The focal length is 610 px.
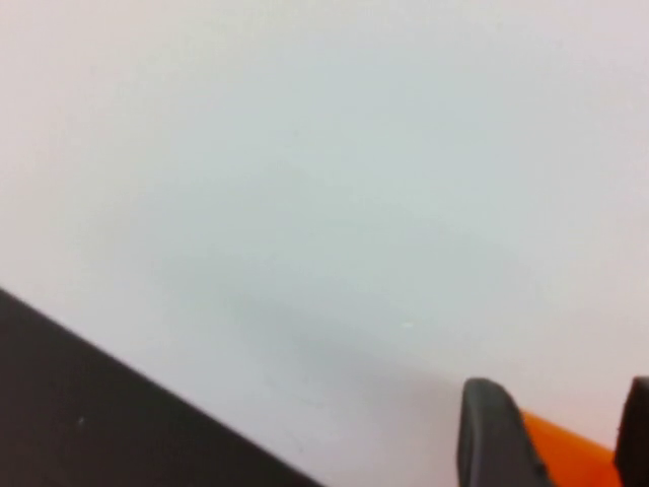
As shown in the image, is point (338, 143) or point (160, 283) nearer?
point (338, 143)

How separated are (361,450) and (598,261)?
0.569 ft

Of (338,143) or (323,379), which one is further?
(323,379)

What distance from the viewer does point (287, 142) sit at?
11.16 inches

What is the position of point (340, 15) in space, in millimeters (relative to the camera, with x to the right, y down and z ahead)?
(7, -100, 257)

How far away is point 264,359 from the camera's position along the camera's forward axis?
35.4cm

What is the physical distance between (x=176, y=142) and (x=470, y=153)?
150 mm

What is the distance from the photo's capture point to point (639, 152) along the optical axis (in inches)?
8.75

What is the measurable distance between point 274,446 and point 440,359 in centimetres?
11.6

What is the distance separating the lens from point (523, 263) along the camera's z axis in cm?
25.6

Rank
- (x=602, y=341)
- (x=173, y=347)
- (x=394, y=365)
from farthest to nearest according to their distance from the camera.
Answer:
(x=173, y=347), (x=394, y=365), (x=602, y=341)

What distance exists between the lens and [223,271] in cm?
33.9

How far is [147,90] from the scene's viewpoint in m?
0.309

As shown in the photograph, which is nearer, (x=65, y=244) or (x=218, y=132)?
(x=218, y=132)

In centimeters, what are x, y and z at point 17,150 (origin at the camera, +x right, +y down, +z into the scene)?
(-18.4, -6.4, 37.5)

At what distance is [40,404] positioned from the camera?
1.145 feet

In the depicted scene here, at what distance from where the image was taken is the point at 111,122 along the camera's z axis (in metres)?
0.330

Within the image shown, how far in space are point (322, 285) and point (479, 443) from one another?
0.222 metres

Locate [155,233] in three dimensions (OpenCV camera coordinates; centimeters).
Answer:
(-9.5, -1.3, 35.1)

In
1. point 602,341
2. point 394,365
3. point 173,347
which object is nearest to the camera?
point 602,341

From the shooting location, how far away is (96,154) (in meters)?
0.345

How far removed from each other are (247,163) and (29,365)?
191 millimetres

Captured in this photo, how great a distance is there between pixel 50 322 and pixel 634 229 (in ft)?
1.127
